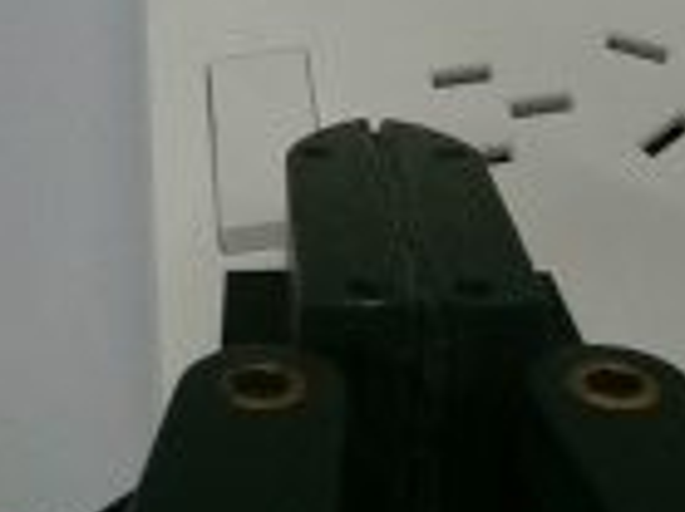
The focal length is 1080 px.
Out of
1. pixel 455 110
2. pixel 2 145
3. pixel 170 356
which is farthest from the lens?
pixel 2 145

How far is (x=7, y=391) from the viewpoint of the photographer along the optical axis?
15.0cm

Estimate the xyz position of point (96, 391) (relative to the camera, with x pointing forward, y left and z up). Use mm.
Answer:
(149, 34, -18)

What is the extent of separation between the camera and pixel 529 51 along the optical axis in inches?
5.52

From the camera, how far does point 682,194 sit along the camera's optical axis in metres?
0.130

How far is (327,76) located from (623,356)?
0.246ft

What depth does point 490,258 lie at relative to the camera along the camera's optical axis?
8.2cm

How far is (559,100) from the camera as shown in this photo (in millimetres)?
138

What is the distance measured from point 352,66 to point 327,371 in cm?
7.6

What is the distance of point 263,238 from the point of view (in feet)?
0.418

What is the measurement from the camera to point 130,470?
0.474 ft

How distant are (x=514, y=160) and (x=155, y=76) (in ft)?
0.162

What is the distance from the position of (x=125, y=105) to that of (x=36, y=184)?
0.019 metres

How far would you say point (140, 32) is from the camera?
17.7cm

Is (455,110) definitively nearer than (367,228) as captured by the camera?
No

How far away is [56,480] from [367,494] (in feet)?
0.250

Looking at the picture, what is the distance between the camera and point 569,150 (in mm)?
134

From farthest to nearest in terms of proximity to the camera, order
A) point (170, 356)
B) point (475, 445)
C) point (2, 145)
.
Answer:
point (2, 145) > point (170, 356) > point (475, 445)

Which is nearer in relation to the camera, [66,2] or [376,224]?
[376,224]

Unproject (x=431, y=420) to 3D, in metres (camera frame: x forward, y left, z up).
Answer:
(0.079, -0.006, -0.012)

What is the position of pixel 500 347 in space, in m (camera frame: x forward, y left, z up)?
(0.078, -0.011, -0.006)

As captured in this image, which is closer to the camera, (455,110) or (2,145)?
(455,110)
